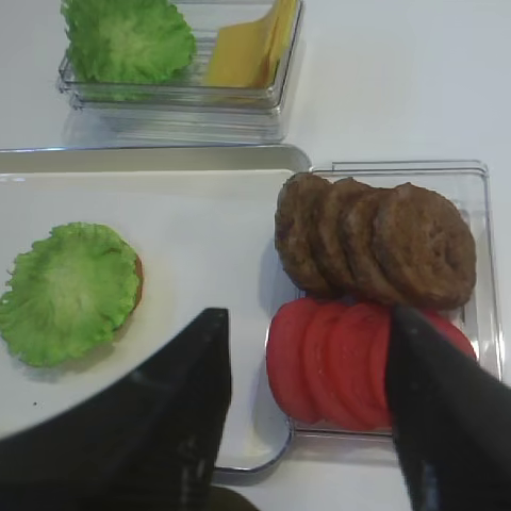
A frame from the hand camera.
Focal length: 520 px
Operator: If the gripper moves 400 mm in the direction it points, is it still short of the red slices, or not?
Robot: no
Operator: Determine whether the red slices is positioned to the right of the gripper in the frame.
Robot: yes
